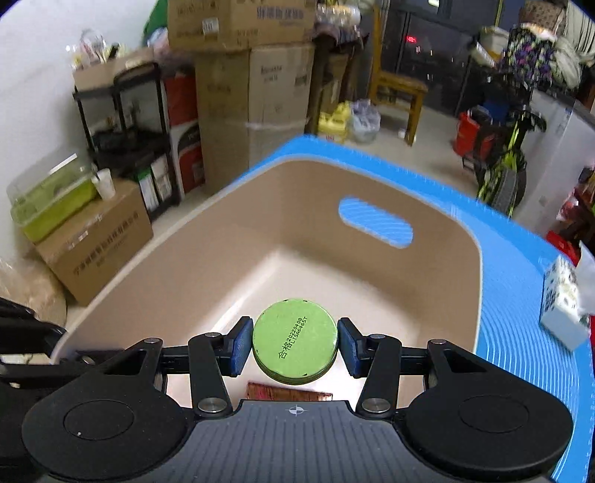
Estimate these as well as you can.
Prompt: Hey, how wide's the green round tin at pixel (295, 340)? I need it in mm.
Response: 39mm

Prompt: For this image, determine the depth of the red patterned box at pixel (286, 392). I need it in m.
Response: 0.175m

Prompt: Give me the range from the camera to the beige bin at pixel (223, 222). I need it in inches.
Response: 8.7in

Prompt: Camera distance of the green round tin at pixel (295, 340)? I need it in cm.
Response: 12.4cm

